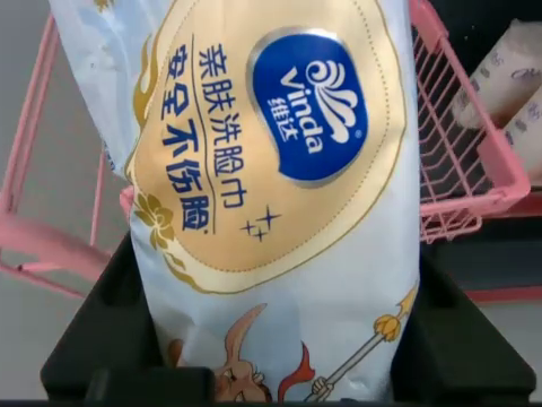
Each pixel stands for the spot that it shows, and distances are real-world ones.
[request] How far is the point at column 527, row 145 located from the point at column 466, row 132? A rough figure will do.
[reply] 4 inches
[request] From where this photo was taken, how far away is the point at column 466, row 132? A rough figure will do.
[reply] 25 inches
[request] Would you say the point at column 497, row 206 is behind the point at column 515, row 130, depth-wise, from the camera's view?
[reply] Nope
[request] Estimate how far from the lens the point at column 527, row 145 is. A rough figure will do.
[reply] 22 inches
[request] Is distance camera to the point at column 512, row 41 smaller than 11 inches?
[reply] Nope
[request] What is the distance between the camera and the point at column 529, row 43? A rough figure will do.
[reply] 22 inches
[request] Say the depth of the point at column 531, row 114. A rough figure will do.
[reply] 21 inches
